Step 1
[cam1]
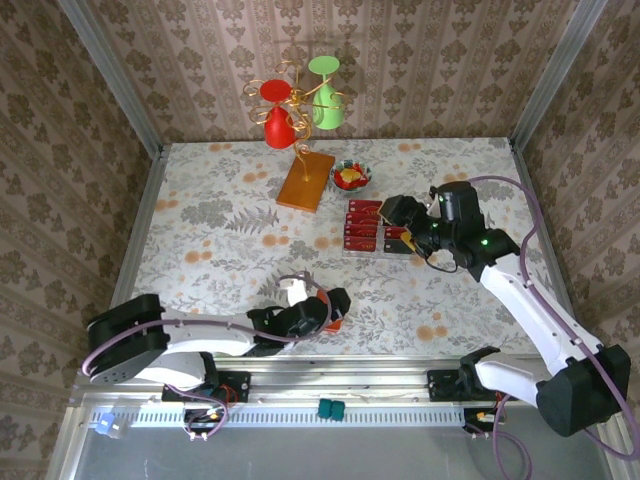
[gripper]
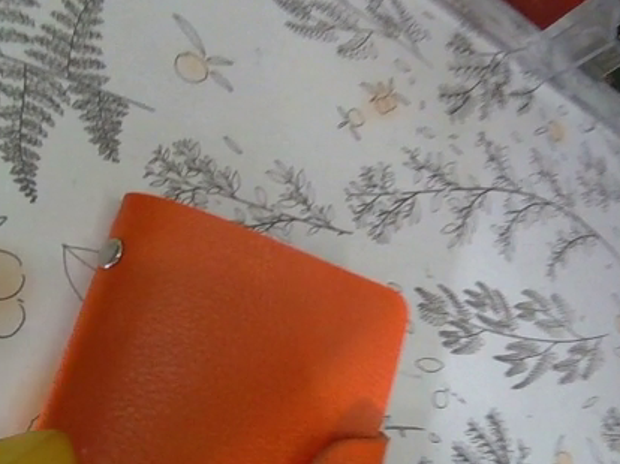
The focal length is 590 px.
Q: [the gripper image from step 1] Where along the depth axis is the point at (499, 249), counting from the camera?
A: Its depth is about 206 mm.
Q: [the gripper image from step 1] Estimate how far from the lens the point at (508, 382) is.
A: It's 196 mm away.
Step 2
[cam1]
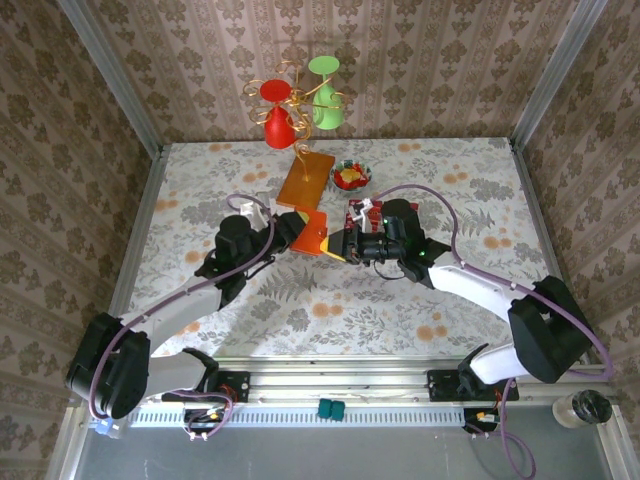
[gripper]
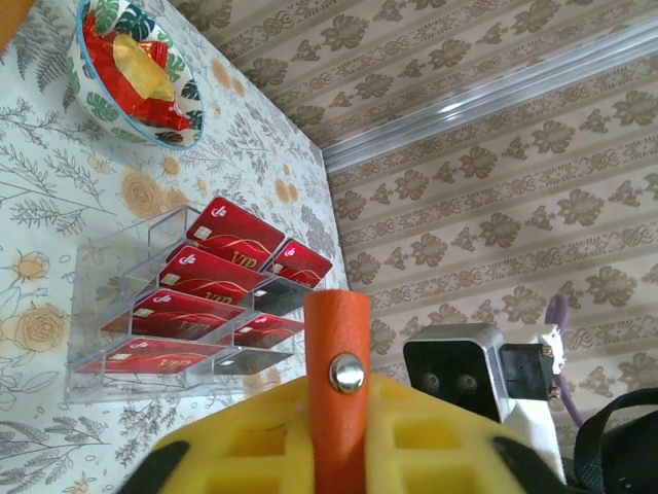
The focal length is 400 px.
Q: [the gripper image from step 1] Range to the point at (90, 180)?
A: The point at (90, 180) sits about 131 mm away.
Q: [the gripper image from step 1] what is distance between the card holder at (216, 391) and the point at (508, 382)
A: I'd say 117 mm.
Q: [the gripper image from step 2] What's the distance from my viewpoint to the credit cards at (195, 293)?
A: That's 278 mm.
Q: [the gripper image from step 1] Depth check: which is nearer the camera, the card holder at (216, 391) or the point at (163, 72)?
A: Looks like the card holder at (216, 391).
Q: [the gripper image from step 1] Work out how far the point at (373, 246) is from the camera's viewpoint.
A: Its depth is about 173 mm.
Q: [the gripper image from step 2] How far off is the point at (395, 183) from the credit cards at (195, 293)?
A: Estimated: 621 mm.
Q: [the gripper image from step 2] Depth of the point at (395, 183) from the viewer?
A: Close to 833 mm.
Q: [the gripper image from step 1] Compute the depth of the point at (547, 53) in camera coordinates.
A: It's 241 mm away.
